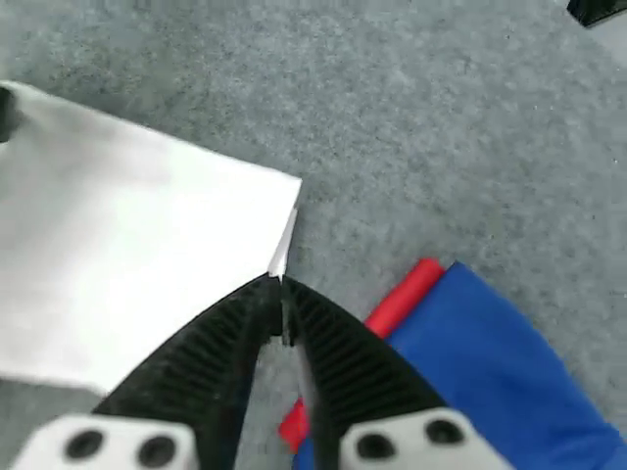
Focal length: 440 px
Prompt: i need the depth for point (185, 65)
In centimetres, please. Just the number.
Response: 25.4

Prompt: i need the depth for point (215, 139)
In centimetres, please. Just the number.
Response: 25.9

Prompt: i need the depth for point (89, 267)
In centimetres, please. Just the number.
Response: 24.7

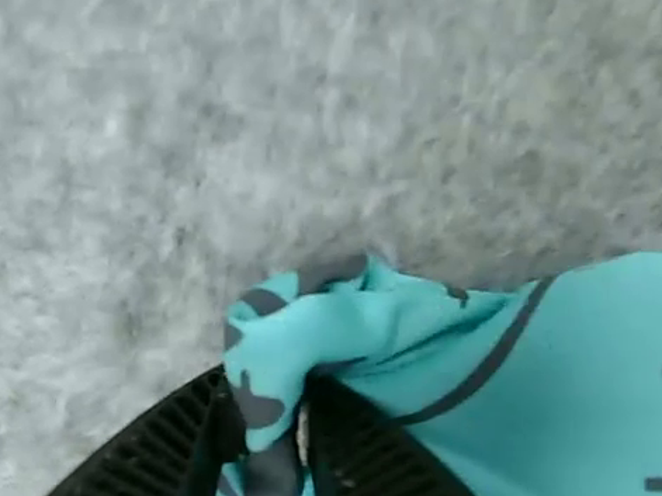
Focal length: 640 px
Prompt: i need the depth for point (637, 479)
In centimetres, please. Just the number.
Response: 12.8

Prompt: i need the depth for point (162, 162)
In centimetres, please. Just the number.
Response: 11.4

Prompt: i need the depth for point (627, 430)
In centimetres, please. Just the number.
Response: 12.5

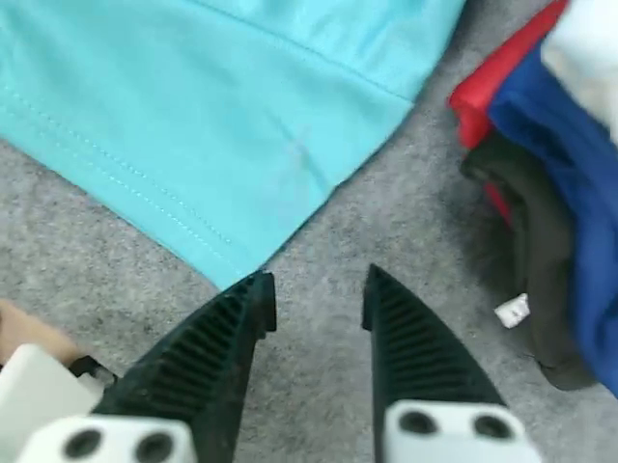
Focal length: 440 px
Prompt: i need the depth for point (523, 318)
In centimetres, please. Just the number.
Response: 19.0

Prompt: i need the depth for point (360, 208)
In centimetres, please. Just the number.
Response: 18.4

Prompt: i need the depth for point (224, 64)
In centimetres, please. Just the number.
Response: 15.6

